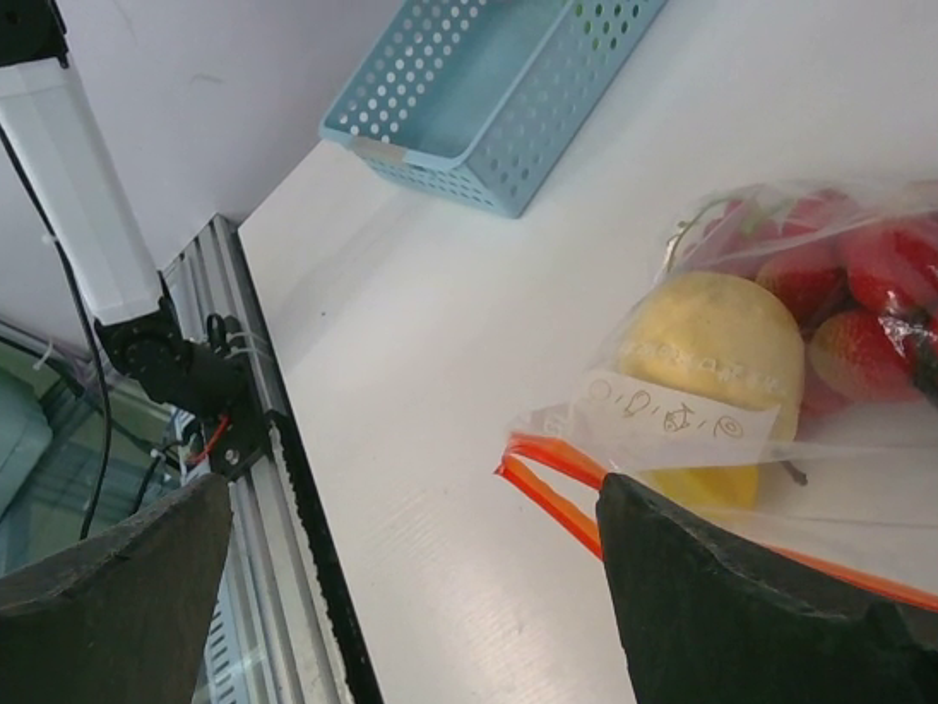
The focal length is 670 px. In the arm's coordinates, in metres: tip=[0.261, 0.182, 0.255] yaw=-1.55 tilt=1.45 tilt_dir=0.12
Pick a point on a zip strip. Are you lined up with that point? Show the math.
Zip strip: at (553, 497)
Spot straight below the gripper: (727, 647)
Gap right in the picture ≈ -0.048 m
Gap up in the picture ≈ 0.065 m
Picture right, in the arm's axes = (cos(yaw), sin(yaw)) = (cos(-1.55), sin(-1.55)) = (0.021, -1.000)
Picture up, in the arm's axes = (-sin(yaw), cos(yaw)) = (1.000, 0.021)
Move = gap right * picture right + gap up * picture up = -0.048 * (0.021, -1.000) + 0.065 * (1.000, 0.021) = (0.064, 0.049) m
New position = tip + move = (0.261, 0.182) + (0.064, 0.049) = (0.325, 0.231) m
Length of the move = sqrt(0.064^2 + 0.049^2) = 0.081 m
Lined up (within 0.02 m)? 0.081 >= 0.02, so no
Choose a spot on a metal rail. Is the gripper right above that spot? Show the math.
Metal rail: at (279, 514)
Spot straight below the gripper: (727, 647)
Gap right in the picture ≈ -0.322 m
Gap up in the picture ≈ 0.141 m
Picture right, in the arm's axes = (cos(yaw), sin(yaw)) = (cos(-1.55), sin(-1.55)) = (0.021, -1.000)
Picture up, in the arm's axes = (-sin(yaw), cos(yaw)) = (1.000, 0.021)
Move = gap right * picture right + gap up * picture up = -0.322 * (0.021, -1.000) + 0.141 * (1.000, 0.021) = (0.134, 0.325) m
New position = tip + move = (0.261, 0.182) + (0.134, 0.325) = (0.395, 0.507) m
Length of the move = sqrt(0.134^2 + 0.325^2) = 0.352 m
Lined up (within 0.02 m)? 0.352 >= 0.02, so no
